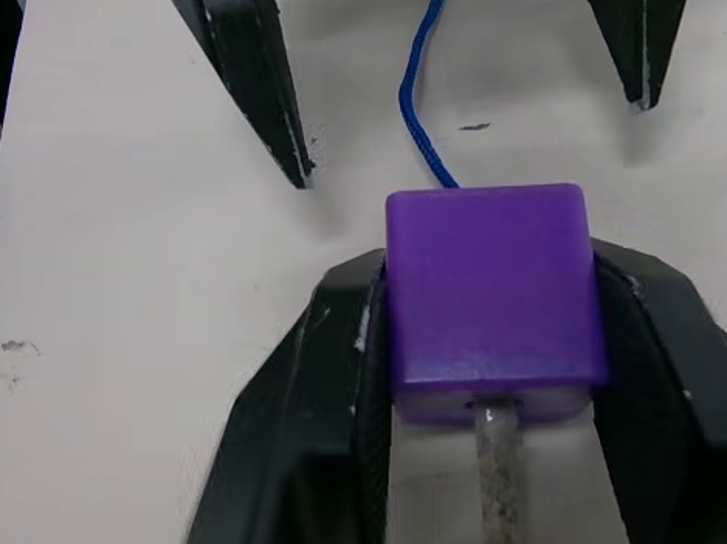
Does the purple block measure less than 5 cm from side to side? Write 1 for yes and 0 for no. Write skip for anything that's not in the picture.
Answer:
1
